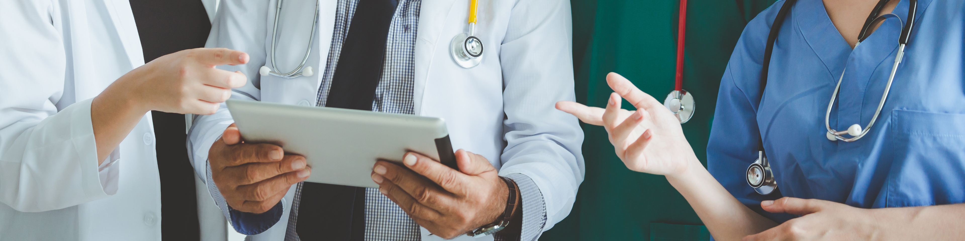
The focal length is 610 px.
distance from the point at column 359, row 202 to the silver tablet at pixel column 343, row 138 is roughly 25.7 centimetres
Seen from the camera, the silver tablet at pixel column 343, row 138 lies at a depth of 57.7 centimetres.
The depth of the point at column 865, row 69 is 65.2 centimetres.
